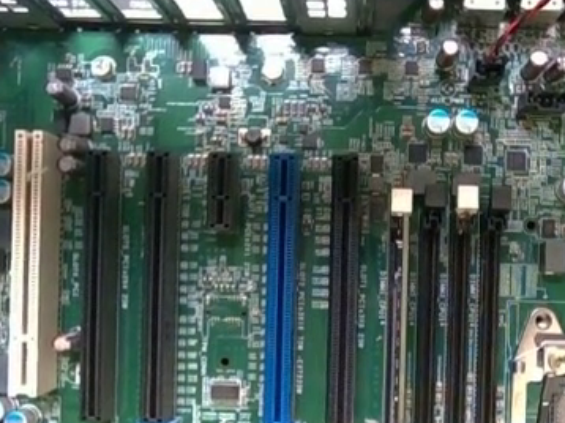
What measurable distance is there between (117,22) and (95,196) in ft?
0.196

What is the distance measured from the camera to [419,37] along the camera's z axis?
21.3 cm

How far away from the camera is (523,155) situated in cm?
20.5

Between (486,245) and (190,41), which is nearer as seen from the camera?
(486,245)

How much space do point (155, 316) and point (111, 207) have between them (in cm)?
4.0

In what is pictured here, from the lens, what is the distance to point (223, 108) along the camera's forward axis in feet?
0.719

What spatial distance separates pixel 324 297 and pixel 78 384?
0.090m

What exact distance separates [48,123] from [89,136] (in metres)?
0.015

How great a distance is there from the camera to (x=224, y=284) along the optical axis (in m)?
0.214

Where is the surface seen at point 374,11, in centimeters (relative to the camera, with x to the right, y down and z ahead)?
(3.1, -6.7, 21.3)

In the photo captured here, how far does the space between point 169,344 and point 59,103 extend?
3.58 inches

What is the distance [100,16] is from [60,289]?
92 millimetres

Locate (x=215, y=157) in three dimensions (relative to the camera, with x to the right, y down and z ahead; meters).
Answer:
(-0.021, -0.017, 0.210)

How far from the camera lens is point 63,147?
0.213m

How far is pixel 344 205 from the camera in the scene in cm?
20.4

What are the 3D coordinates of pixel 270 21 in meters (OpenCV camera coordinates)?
(-0.003, -0.062, 0.213)

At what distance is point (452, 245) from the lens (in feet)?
0.669

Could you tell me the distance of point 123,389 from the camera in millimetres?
214

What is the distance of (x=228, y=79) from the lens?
0.718ft
